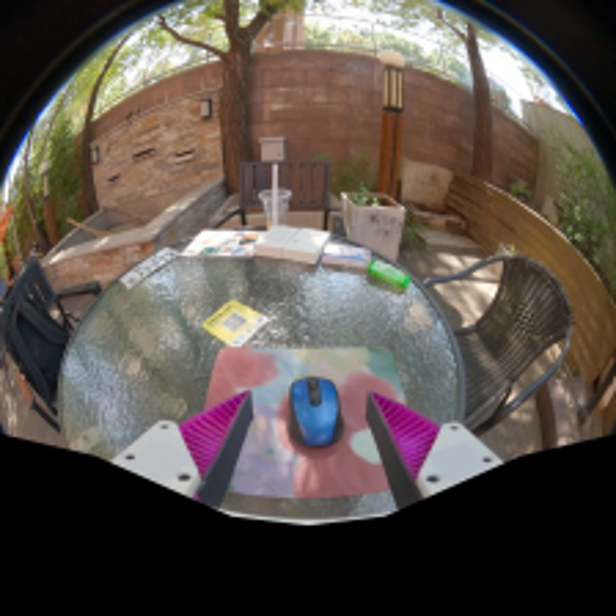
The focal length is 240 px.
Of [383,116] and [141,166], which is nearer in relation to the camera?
[383,116]

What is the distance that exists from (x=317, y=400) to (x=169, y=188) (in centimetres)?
372.3

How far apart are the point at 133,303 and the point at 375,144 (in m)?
3.45

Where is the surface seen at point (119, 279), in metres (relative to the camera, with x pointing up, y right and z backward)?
(0.075, -0.504, -0.489)

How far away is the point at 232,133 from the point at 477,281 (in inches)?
125.28

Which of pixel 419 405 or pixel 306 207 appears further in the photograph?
pixel 306 207

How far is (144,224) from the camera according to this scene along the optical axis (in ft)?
9.54

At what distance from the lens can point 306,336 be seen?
0.37 metres

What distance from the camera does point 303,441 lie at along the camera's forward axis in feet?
0.76

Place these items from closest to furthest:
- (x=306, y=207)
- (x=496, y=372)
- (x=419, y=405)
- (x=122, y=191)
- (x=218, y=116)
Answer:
(x=419, y=405) < (x=496, y=372) < (x=306, y=207) < (x=218, y=116) < (x=122, y=191)

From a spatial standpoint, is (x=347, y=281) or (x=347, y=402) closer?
(x=347, y=402)

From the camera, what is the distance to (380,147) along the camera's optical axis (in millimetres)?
1776

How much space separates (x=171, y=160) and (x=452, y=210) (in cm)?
414.1

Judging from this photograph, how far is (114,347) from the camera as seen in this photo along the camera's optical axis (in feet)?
1.07

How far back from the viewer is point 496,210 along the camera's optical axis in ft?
6.39

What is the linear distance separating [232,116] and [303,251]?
2.88 meters

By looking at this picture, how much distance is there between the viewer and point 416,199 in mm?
3017

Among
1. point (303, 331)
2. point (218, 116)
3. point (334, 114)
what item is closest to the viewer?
point (303, 331)

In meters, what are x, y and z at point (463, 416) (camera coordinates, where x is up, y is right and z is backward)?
(-0.150, 0.212, -0.252)

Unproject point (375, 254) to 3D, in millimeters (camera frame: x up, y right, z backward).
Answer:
(128, 163, -560)

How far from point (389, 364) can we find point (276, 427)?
0.585ft

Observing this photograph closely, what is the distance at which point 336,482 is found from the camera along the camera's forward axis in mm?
205

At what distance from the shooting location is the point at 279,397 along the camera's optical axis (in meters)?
0.29
